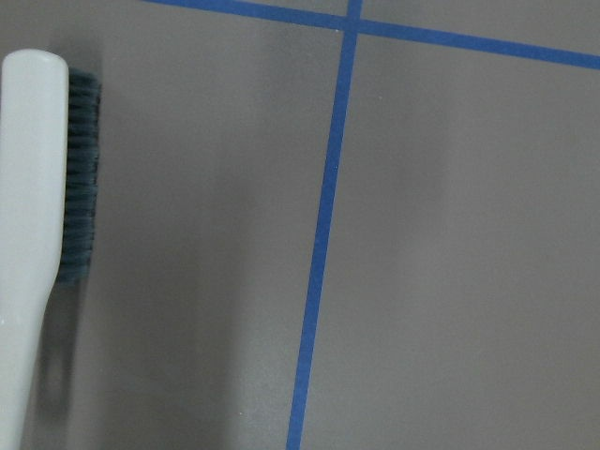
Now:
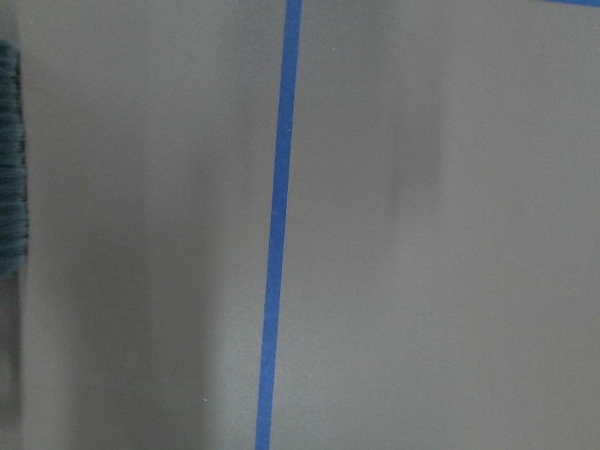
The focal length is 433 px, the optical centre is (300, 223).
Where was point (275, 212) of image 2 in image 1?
[318, 240]
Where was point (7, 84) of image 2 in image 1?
[89, 112]
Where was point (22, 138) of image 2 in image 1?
[96, 159]
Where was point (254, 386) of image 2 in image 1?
[287, 403]
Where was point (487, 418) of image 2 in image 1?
[507, 449]
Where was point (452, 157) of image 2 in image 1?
[483, 199]
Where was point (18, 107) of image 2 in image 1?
[95, 132]
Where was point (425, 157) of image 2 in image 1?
[458, 197]
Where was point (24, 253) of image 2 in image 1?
[87, 263]
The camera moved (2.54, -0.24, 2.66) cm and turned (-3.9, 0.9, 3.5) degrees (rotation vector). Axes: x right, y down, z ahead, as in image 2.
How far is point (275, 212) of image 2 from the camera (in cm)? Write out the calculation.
Match in image 1: (318, 240)
Lens distortion: small
Corrected for the turn = (318, 240) rotated by (3.9, -0.9, -3.5) degrees = (311, 210)
Disparity in x = 311 - 275 = 36 px
Pixels from centre = 311 - 300 = 11 px
Depth = (focal length * move right - pixels from centre * move ahead) / disparity = (433 * 2.54 - 11 * 2.66) / 36 = (1099.82 - 29.26) / 36 = 1070.56 / 36 = 29.7 cm
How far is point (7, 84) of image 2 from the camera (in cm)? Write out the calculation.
Match in image 1: (89, 112)
Lens distortion: small
Corrected for the turn = (89, 112) rotated by (3.9, -0.9, -3.5) degrees = (69, 93)
Disparity in x = 69 - 7 = 62 px
Pixels from centre = 69 - 300 = -231 px
Depth = (focal length * move right - pixels from centre * move ahead) / disparity = (433 * 2.54 - (-231) * 2.66) / 62 = (1099.82 - (-614.46)) / 62 = 1714.28 / 62 = 27.6 cm
